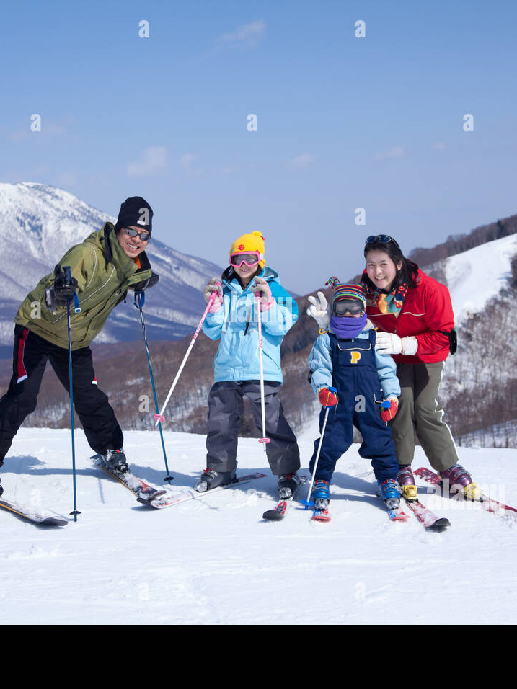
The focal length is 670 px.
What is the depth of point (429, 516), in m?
3.842
